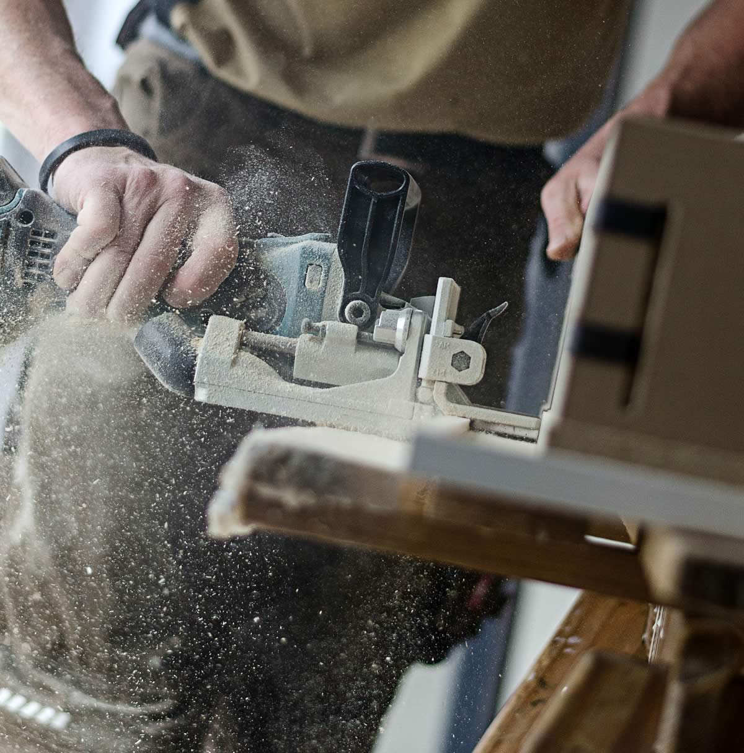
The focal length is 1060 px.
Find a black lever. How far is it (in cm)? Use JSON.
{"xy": [374, 236], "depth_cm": 56.3}
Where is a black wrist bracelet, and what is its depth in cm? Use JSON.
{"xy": [91, 142], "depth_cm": 59.9}
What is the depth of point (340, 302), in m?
0.56
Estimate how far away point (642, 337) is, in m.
0.37
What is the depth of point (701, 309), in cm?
36.2
